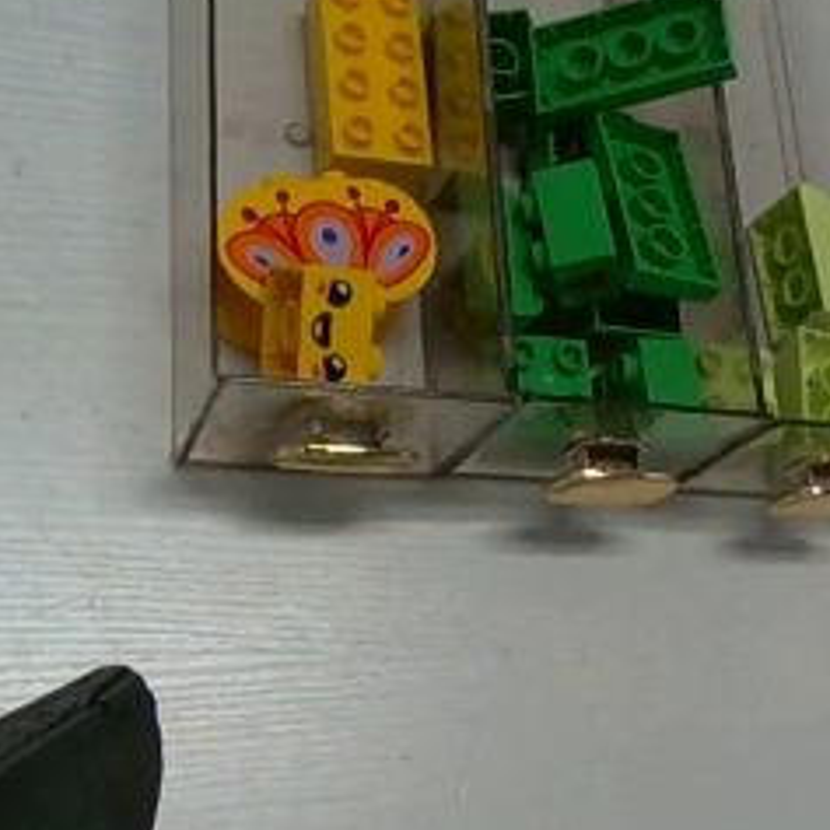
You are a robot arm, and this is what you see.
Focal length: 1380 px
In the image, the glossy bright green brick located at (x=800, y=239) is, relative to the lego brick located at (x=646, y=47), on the right.
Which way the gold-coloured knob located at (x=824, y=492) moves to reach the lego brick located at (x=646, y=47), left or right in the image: left.
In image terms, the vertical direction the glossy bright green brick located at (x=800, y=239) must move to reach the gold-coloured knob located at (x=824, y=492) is down.
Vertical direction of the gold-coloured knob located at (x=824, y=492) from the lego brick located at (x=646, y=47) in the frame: down
